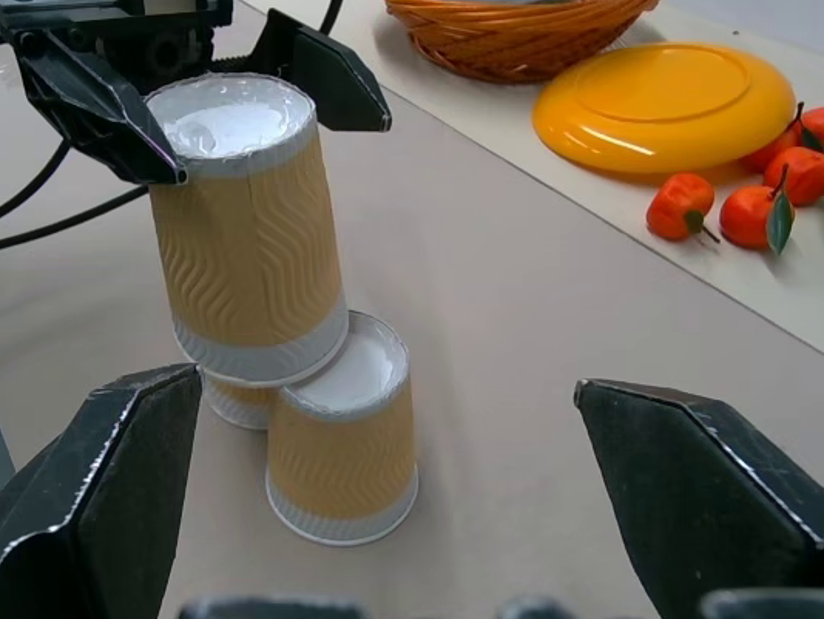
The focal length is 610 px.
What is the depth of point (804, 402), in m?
0.317
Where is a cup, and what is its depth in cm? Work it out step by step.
Location: (343, 480)
Edges: (268, 435), (413, 424)
Size in pixels = √((413 - 268)² + (435 - 424)²) = 145 px
Physical size ≈ 5.7 cm
Distance from the camera = focal length × physical size / size in pixels = 610 × 5.7 / 145 = 24.0 cm
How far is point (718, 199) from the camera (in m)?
0.440
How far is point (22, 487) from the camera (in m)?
0.062
